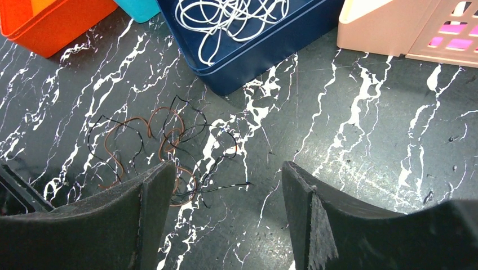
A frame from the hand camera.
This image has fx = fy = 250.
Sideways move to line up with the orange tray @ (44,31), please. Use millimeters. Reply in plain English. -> The left/right gap between the gripper fingers and the orange tray @ (44,31) measures 298 millimeters left.
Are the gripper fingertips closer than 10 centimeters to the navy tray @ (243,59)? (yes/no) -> no
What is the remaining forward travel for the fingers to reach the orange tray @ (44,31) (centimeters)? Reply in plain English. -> Ignoring sideways offset, the orange tray @ (44,31) is ahead of the fingertips along the approach axis by 29.7 centimeters.
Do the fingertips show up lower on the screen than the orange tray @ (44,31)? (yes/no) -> Yes.
